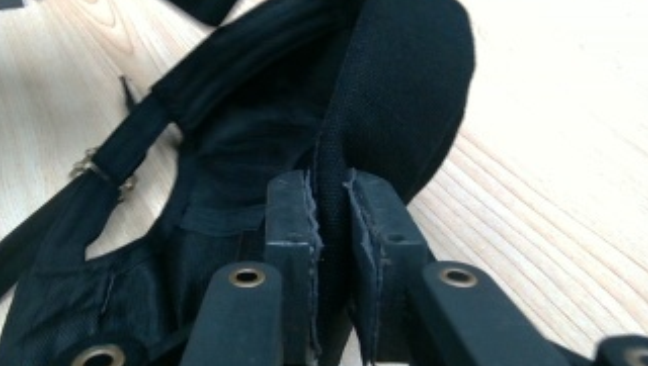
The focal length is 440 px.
**Determine whether point (493, 41) is positioned at a distance of less than 0.1 m from the camera.
A) Yes
B) No**
B) No

**What's the camera's distance to point (57, 338)?
A) 0.16 m
B) 0.23 m
C) 0.07 m
D) 0.11 m**
A) 0.16 m

**the camera and point (576, 13) more than 0.2 m apart?
A) No
B) Yes**
B) Yes

**how much farther is point (557, 17) compared to point (557, 316)
A) 0.37 m
B) 0.17 m**
B) 0.17 m

**How far away does point (158, 235) sit from the point where this was shot?
A) 0.44 m
B) 0.29 m
C) 0.19 m**
C) 0.19 m

**what is distance of point (27, 251) to the camera
A) 0.18 m
B) 0.10 m
C) 0.05 m
D) 0.33 m**
A) 0.18 m

**What's the straight distance from point (557, 316) over to point (158, 235)?
A) 0.17 m
B) 0.30 m
C) 0.52 m**
A) 0.17 m

